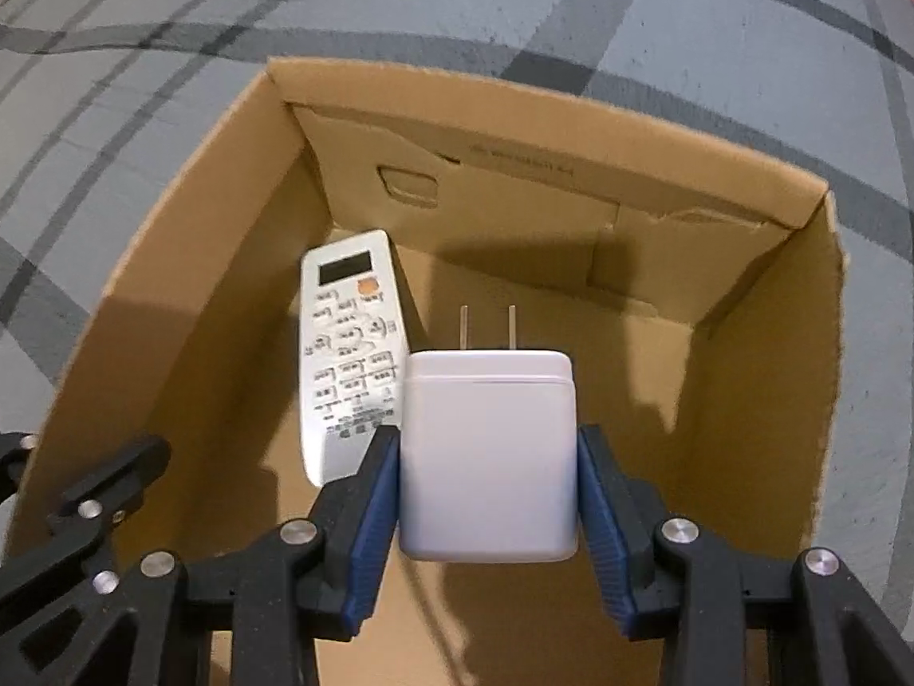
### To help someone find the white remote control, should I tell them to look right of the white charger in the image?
No

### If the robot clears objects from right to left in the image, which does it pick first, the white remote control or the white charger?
The white charger

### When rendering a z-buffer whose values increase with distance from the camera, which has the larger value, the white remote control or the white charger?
The white remote control

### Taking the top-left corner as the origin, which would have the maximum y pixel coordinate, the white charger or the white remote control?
The white charger

